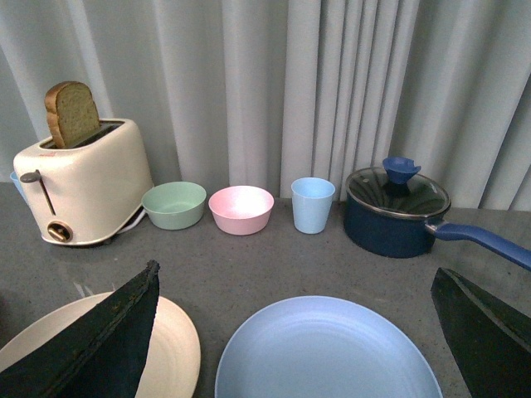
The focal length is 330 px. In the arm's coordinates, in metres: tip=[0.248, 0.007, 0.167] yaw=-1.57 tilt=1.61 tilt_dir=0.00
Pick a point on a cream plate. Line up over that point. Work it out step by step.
Cream plate: pixel (179, 347)
Going straight down, the gripper lands: below the picture
Error right in the picture ≈ -0.112 m
Error up in the picture ≈ 0.173 m
Picture right, in the arm's axes = (cos(yaw), sin(yaw)) = (cos(-1.57), sin(-1.57)) = (0.001, -1.000)
Picture up, in the arm's axes = (-sin(yaw), cos(yaw)) = (1.000, 0.001)
Move = error right × picture right + error up × picture up = -0.112 × (0.001, -1.000) + 0.173 × (1.000, 0.001) = (0.173, 0.112) m
Goal = tip + move = (0.248, 0.007) + (0.173, 0.112) = (0.421, 0.119) m
Length of the move = √(0.173² + 0.112²) = 0.206 m
Already lined up (within 0.02 m)? 0.206 ≥ 0.02, so no
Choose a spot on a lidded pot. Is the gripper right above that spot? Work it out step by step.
Lidded pot: pixel (397, 211)
Going straight down, the gripper lands: below the picture
Error right in the picture ≈ 0.182 m
Error up in the picture ≈ 0.350 m
Picture right, in the arm's axes = (cos(yaw), sin(yaw)) = (cos(-1.57), sin(-1.57)) = (0.001, -1.000)
Picture up, in the arm's axes = (-sin(yaw), cos(yaw)) = (1.000, 0.001)
Move = error right × picture right + error up × picture up = 0.182 × (0.001, -1.000) + 0.350 × (1.000, 0.001) = (0.350, -0.182) m
Goal = tip + move = (0.248, 0.007) + (0.350, -0.182) = (0.598, -0.175) m
Length of the move = √(0.350² + (-0.182)²) = 0.394 m
Lined up (within 0.02 m)? 0.394 ≥ 0.02, so no
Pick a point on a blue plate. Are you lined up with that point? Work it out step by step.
Blue plate: pixel (327, 356)
Going straight down, the gripper lands: below the picture
Error right in the picture ≈ 0.055 m
Error up in the picture ≈ 0.174 m
Picture right, in the arm's axes = (cos(yaw), sin(yaw)) = (cos(-1.57), sin(-1.57)) = (0.001, -1.000)
Picture up, in the arm's axes = (-sin(yaw), cos(yaw)) = (1.000, 0.001)
Move = error right × picture right + error up × picture up = 0.055 × (0.001, -1.000) + 0.174 × (1.000, 0.001) = (0.174, -0.055) m
Goal = tip + move = (0.248, 0.007) + (0.174, -0.055) = (0.422, -0.048) m
Length of the move = √(0.174² + (-0.055)²) = 0.182 m
Lined up (within 0.02 m)? 0.182 ≥ 0.02, so no
